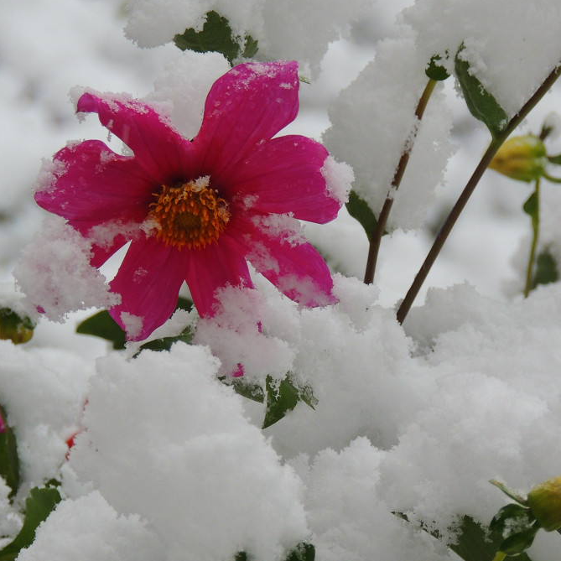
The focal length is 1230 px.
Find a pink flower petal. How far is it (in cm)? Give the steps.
Location: (143, 137)
Opposite edges: (86, 92), (190, 177)
Size in pixels = √((190 − 86)² + (177 − 92)²) = 134 px
Real size ≈ 3.2 cm
Distance = focal length × real size ÷ size in pixels = 1230 × 3.2 ÷ 134 = 29.4 cm
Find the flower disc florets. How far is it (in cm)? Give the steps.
Location: (189, 215)
Opposite edges: (149, 215), (229, 215)
Size in pixels = 229 − 149 = 80 px
Real size ≈ 2.0 cm
Distance = focal length × real size ÷ size in pixels = 1230 × 2.0 ÷ 80 = 30.8 cm
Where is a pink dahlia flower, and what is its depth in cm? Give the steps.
Location: (201, 196)
Opposite edges: (43, 207), (349, 178)
Size in pixels = √((349 − 43)² + (207 − 178)²) = 307 px
Real size ≈ 7.5 cm
Distance = focal length × real size ÷ size in pixels = 1230 × 7.5 ÷ 307 = 30.0 cm
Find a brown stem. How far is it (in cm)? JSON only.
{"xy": [491, 153], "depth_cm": 34.8}
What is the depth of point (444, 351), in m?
0.367
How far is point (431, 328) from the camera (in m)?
0.387
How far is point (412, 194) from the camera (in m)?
0.381
